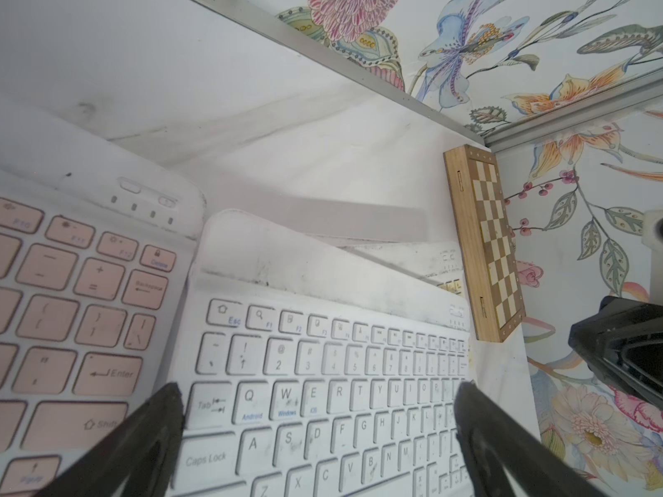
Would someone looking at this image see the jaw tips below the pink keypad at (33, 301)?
yes
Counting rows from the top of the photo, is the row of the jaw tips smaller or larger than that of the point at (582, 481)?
smaller
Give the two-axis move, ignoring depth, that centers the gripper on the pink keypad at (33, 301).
10.7 cm to the left, 2.3 cm up
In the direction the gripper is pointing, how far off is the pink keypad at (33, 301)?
2.1 cm
